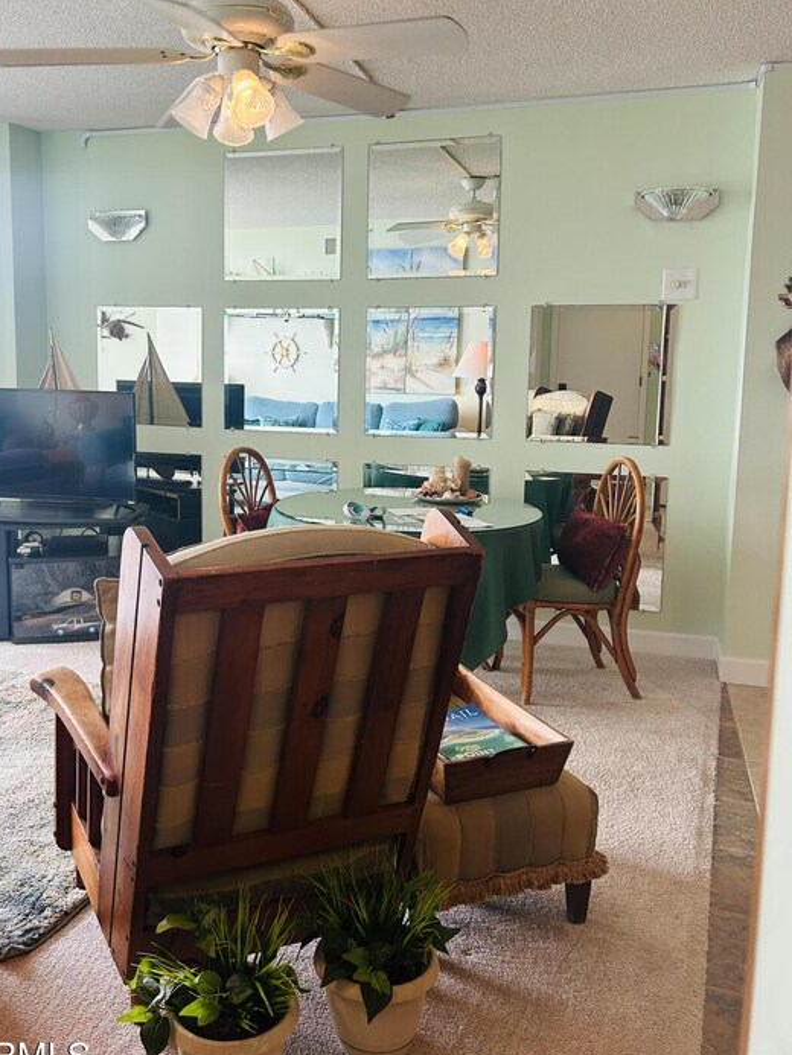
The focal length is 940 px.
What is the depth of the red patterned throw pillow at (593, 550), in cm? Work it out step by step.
Endpoints: (614, 521), (588, 588)
Real size ≈ 29.2 cm
Size in pixels = √((614 − 588)² + (588 − 521)²) = 72 px
Depth = focal length × real size ÷ size in pixels = 940 × 29.2 ÷ 72 = 381.2 cm
